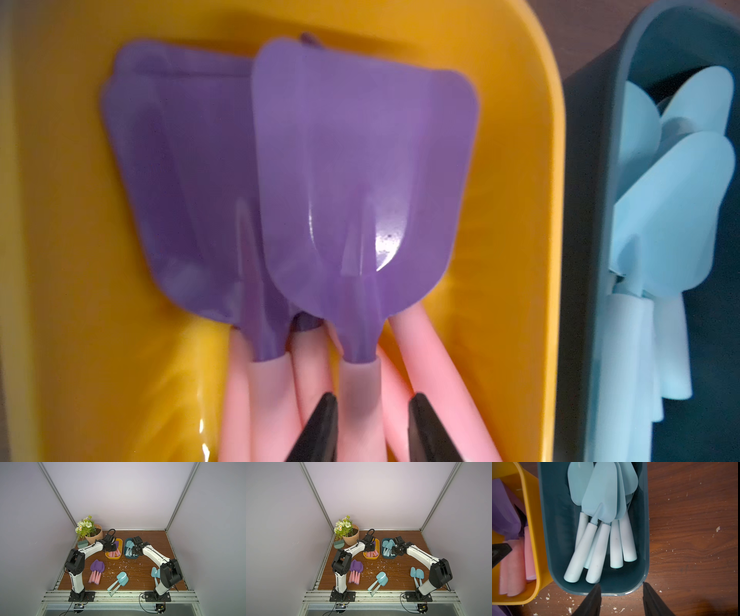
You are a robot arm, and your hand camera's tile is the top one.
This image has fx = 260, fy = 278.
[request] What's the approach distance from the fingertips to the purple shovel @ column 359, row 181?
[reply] approx. 2.9 centimeters
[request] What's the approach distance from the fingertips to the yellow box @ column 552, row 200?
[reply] approx. 3.3 centimeters
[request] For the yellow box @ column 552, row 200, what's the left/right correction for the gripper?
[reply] right: 7.0 centimeters
